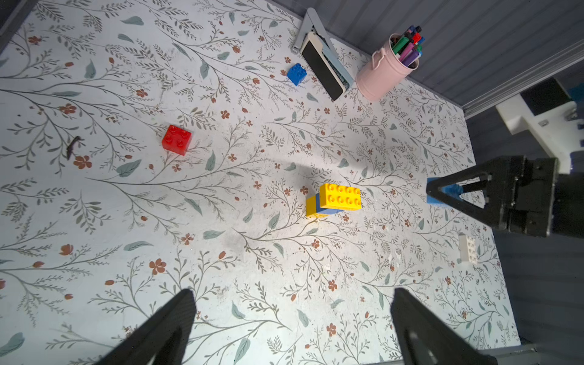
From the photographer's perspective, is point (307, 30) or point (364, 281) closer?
point (364, 281)

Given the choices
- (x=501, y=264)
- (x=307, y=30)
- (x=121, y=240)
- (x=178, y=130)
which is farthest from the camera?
(x=501, y=264)

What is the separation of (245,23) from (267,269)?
0.483 m

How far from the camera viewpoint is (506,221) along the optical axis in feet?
0.625

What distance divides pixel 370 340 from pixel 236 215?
0.320 m

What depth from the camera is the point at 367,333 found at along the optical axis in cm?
36.9

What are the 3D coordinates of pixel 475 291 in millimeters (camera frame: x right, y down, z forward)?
(470, 260, 519)

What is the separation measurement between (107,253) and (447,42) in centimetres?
89.6

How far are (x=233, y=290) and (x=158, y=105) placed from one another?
0.984 feet

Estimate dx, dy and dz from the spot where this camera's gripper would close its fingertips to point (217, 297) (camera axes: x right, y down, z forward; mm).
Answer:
(-106, 104, 197)

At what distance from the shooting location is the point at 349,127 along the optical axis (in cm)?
49.8

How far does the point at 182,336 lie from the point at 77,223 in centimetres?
27.8

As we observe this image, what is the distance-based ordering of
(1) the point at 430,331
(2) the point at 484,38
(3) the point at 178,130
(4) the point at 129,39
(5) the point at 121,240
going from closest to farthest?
(1) the point at 430,331
(5) the point at 121,240
(3) the point at 178,130
(4) the point at 129,39
(2) the point at 484,38

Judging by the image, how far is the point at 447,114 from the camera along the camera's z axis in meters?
0.715

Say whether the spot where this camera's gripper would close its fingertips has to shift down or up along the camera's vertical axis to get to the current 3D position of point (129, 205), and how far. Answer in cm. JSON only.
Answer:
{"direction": "up", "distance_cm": 2.1}

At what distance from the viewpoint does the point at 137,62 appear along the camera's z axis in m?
0.338

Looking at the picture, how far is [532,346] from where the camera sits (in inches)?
21.64

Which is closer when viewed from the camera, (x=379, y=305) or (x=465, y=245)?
(x=379, y=305)

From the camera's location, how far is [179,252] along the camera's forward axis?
288 mm

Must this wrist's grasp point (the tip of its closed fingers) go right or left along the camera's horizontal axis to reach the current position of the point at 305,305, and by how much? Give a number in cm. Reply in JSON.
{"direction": "right", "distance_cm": 2.4}

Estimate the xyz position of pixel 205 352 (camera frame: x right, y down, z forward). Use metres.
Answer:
(-0.113, 0.211, 0.269)

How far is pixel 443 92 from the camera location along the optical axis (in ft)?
2.497

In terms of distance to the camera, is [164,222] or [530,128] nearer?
[530,128]

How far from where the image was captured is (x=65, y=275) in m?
0.238

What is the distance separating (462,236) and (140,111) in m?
0.765

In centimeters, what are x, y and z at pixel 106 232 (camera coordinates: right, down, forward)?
(-23.8, 6.0, 26.3)

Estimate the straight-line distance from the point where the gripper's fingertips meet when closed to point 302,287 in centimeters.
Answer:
27.6
